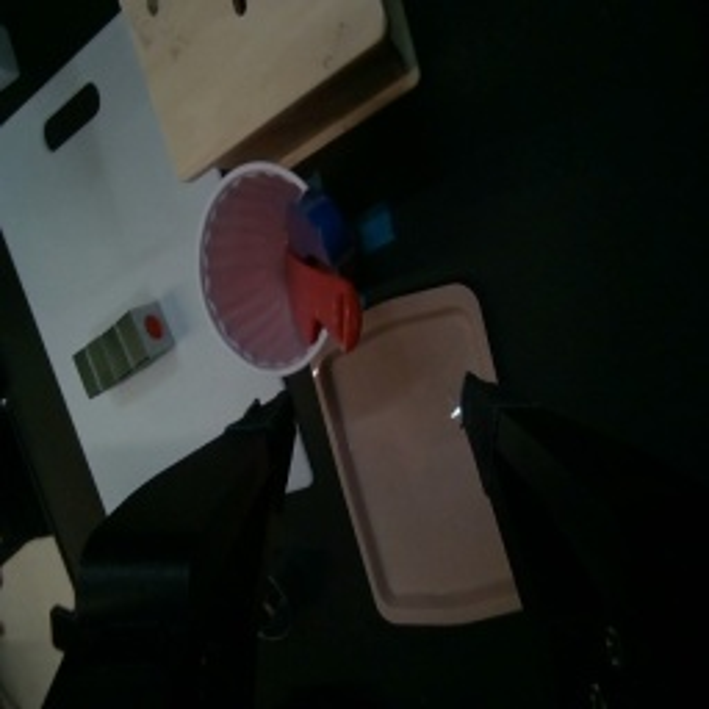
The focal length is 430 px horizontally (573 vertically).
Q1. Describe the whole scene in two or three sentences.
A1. A dimly lit dark surface holds a pink rectangular tray, a pink ribbed bowl with red and blue items at its edge, and a white board with a small green item on it. A light wooden object with holes sits near the top. Dark gripper fingers reach in from the bottom of the view.

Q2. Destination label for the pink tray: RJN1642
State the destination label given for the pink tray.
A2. RJN1642

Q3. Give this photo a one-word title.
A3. Tabletop

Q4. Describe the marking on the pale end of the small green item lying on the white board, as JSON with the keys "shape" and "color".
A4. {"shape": "round dot", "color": "red"}

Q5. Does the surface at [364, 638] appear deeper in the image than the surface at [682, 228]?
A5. Yes

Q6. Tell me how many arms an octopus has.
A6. An octopus has eight arms.

